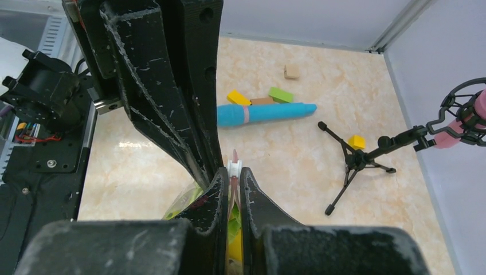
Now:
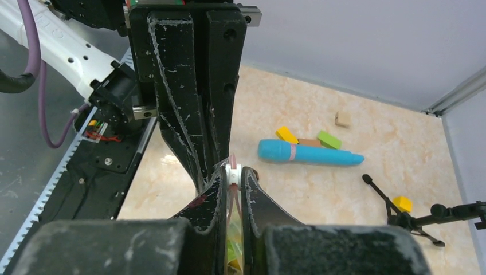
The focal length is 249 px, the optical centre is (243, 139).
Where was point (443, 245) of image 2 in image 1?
[395, 171]
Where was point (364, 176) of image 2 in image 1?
[319, 124]
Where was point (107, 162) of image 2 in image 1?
[50, 165]
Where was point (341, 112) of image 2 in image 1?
[288, 64]
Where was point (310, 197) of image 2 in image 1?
[271, 154]
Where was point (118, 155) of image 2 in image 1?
[61, 155]
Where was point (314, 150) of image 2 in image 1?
[268, 108]
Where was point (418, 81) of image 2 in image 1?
[357, 20]
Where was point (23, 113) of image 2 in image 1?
out of view
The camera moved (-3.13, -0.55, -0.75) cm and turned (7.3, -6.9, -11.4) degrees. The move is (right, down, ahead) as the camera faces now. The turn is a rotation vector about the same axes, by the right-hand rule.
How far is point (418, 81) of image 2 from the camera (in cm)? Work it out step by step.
In image 1: (357, 20)
Lens distortion: small
Without the rotation = (357, 20) rotated by (-7.3, 6.9, 11.4) degrees = (408, 78)
Shift in x = 408 - 418 = -10 px
Pixels from centre = 408 - 243 = 165 px
Depth = (focal length × move right - pixels from centre × move ahead) / shift = (249 × (-3.13) - 165 × (-0.75)) / (-10) = (-779.37 - (-123.75)) / (-10) = -655.62 / (-10) = 65.6 cm
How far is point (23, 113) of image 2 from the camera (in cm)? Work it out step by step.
In image 1: out of view, so can't triangulate
Estimated depth ≈ 47.4 cm
